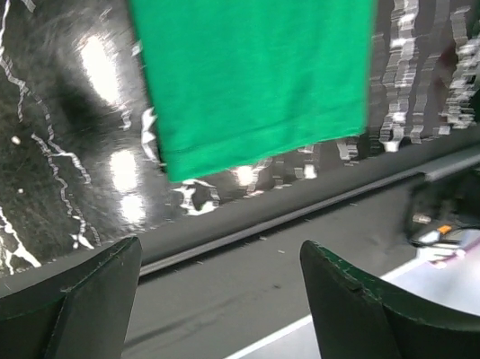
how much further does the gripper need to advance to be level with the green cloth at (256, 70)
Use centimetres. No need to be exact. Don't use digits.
Fourteen centimetres

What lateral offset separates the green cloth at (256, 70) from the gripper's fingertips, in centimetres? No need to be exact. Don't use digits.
Right by two centimetres

